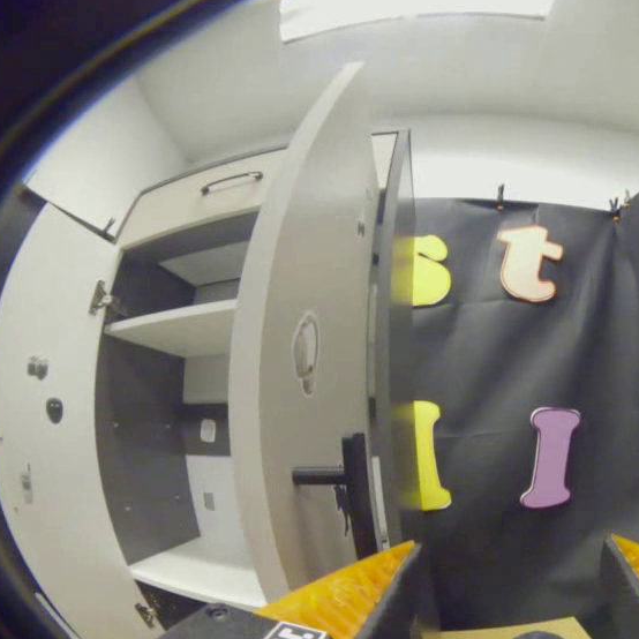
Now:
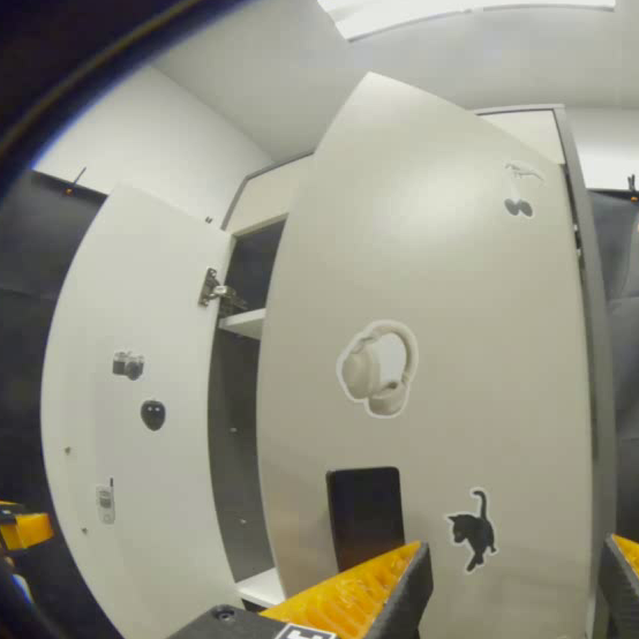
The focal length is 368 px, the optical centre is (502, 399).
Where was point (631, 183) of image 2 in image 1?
[500, 193]
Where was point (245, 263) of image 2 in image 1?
[128, 275]
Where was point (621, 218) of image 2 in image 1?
[483, 227]
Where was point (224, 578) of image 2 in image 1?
[118, 560]
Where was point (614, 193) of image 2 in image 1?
[481, 202]
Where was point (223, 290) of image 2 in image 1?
[109, 299]
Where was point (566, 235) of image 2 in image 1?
[367, 252]
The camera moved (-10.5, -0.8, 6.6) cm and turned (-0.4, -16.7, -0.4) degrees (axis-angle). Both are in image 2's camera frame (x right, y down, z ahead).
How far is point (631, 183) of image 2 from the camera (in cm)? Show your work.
Match in image 1: (500, 193)
Lens distortion: too large to triangulate
Estimated depth: about 92.5 cm
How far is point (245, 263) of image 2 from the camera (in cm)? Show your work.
Match in image 1: (128, 275)
Lens distortion: too large to triangulate
Estimated depth: about 44.1 cm
